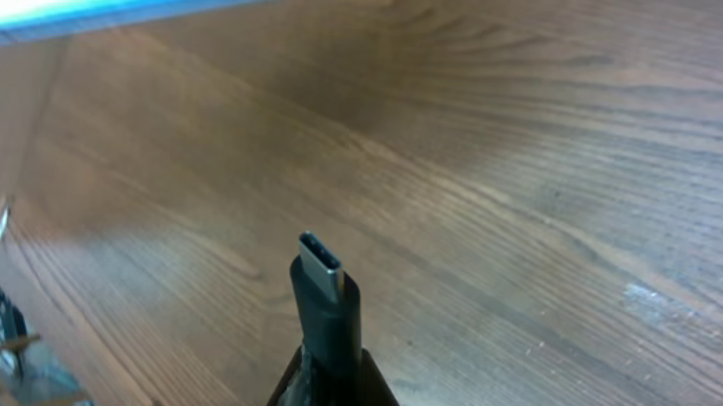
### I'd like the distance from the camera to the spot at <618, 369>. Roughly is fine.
About 300 mm from the camera.

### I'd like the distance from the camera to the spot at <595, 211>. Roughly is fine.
It's about 314 mm away.

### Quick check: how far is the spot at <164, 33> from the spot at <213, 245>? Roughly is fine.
Estimated: 269 mm.

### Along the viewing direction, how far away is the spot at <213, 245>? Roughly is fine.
Roughly 468 mm.

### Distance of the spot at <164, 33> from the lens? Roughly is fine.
It's 531 mm away.

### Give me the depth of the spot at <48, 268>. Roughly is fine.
600 mm, roughly.

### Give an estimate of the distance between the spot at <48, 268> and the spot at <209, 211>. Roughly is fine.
Close to 309 mm.

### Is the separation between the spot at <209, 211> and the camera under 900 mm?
yes

